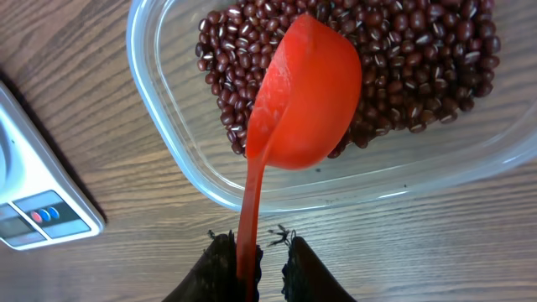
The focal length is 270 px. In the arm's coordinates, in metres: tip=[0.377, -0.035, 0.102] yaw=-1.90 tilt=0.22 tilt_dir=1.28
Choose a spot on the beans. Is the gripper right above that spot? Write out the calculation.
Beans: at (419, 59)
Where the gripper would land: (301, 135)
Gap right in the image ≈ 0.056 m
Gap up in the image ≈ 0.058 m
Image right, in the arm's axes = (cos(yaw), sin(yaw)) = (cos(-1.90), sin(-1.90)) = (-0.323, -0.946)
Image up, in the arm's axes = (-sin(yaw), cos(yaw)) = (0.946, -0.323)
Move = gap right × image right + gap up × image up = 0.056 × (-0.323, -0.946) + 0.058 × (0.946, -0.323) = (0.037, -0.072) m
Target = tip + move = (0.377, -0.035) + (0.037, -0.072) = (0.414, -0.107) m
Distance to move = √(0.037² + (-0.072)²) = 0.081 m
Lined up (within 0.02 m)? 0.081 ≥ 0.02, so no
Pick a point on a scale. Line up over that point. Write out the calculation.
Scale: at (42, 210)
Where the gripper would land: (301, 135)
Gap right in the image ≈ -0.249 m
Gap up in the image ≈ -0.097 m
Image right, in the arm's axes = (cos(yaw), sin(yaw)) = (cos(-1.90), sin(-1.90)) = (-0.323, -0.946)
Image up, in the arm's axes = (-sin(yaw), cos(yaw)) = (0.946, -0.323)
Move = gap right × image right + gap up × image up = -0.249 × (-0.323, -0.946) + (-0.097) × (0.946, -0.323) = (-0.011, 0.267) m
Target = tip + move = (0.377, -0.035) + (-0.011, 0.267) = (0.366, 0.232) m
Distance to move = √((-0.011)² + 0.267²) = 0.267 m
Lined up before moving (within 0.02 m)? 0.267 ≥ 0.02, so no
